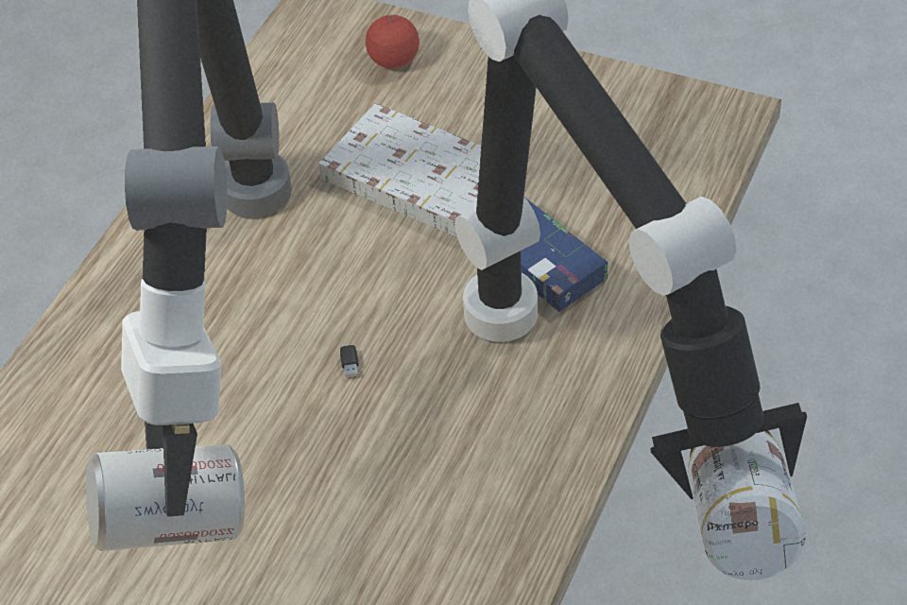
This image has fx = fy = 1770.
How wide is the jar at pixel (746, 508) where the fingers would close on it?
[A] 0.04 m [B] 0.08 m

[B] 0.08 m

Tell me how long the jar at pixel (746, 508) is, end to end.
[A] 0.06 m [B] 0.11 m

[B] 0.11 m

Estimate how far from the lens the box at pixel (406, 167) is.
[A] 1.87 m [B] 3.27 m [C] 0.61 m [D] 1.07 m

[A] 1.87 m

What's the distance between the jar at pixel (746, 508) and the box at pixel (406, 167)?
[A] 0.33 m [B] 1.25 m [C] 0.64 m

[C] 0.64 m

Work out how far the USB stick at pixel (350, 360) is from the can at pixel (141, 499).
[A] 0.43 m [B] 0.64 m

[A] 0.43 m

